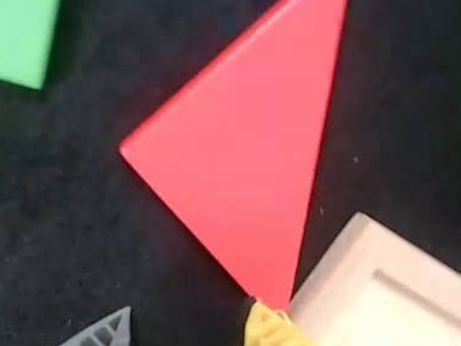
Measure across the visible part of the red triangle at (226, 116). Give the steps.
Actual size ~ 4.4 cm
Edge pixels: (163, 104), (321, 135)
Apparent size = sqrt((321 - 163)**2 + (135 - 104)**2) = 161 px
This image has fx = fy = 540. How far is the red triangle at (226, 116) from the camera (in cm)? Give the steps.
Distance from the camera = focal length * actual size / apparent size = 540 * 4.4 / 161 = 14.8 cm
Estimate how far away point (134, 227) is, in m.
0.158
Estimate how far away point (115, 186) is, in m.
0.154
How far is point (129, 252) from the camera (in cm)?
16.1
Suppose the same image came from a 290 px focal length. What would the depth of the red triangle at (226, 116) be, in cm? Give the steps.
Distance from the camera = focal length * actual size / apparent size = 290 * 4.4 / 161 = 7.9 cm
